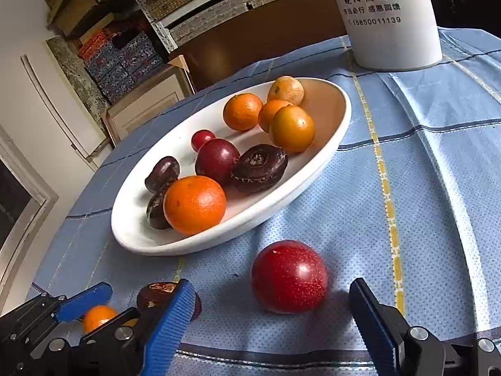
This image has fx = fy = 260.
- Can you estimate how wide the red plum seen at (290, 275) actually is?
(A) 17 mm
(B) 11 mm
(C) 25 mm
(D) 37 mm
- D
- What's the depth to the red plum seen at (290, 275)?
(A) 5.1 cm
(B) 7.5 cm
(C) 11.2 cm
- C
